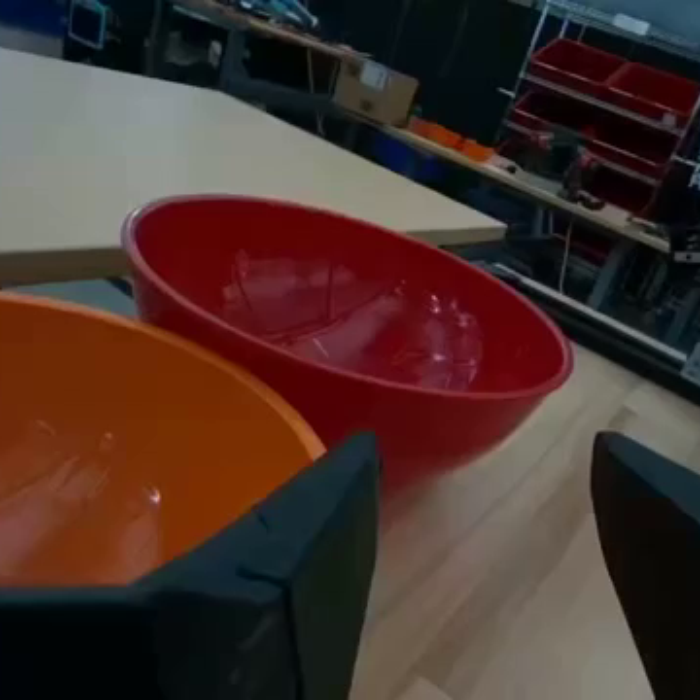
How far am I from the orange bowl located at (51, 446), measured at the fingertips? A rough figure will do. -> 23 centimetres
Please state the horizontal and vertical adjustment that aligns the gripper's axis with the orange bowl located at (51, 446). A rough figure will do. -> 17 centimetres to the left, 7 centimetres down
